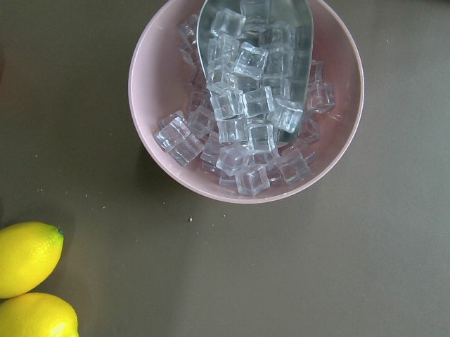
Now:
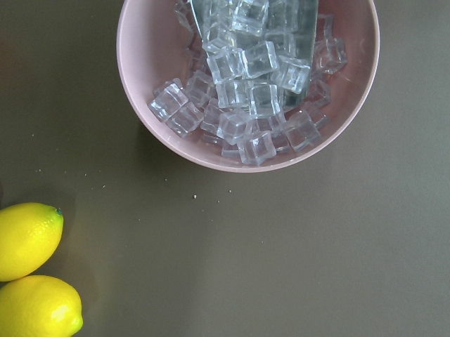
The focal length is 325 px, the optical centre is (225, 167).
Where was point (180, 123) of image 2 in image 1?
[181, 152]
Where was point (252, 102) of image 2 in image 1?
[250, 138]
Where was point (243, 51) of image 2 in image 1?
[244, 94]
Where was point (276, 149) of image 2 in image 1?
[270, 181]
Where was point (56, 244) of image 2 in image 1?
[56, 262]
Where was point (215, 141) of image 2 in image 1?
[213, 169]
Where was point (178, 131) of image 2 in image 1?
[180, 160]
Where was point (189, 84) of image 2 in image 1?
[191, 117]
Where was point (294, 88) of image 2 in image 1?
[288, 128]
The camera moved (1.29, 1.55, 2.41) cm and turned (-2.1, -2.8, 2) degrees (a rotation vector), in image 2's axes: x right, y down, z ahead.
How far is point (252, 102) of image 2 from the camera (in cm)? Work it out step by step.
Same point in image 1: (250, 138)
Lens distortion: small
Corrected for the turn = (250, 138) rotated by (2.1, 2.8, -2) degrees = (265, 125)
Shift in y = 125 − 102 = 23 px
Pixels from centre = 125 − 167 = -42 px
Depth = (focal length × move down − pixels from centre × move ahead) / shift = (325 × 1.55 − (-42) × 2.41) / 23 = (503.75 − (-101.22)) / 23 = 604.97 / 23 = 26.3 cm
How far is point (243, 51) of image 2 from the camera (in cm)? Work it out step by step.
Same point in image 1: (244, 94)
Lens distortion: small
Corrected for the turn = (244, 94) rotated by (2.1, 2.8, -2) degrees = (257, 80)
Shift in y = 80 − 51 = 29 px
Pixels from centre = 80 − 167 = -87 px
Depth = (focal length × move down − pixels from centre × move ahead) / shift = (325 × 1.55 − (-87) × 2.41) / 29 = (503.75 − (-209.67)) / 29 = 713.42 / 29 = 24.6 cm
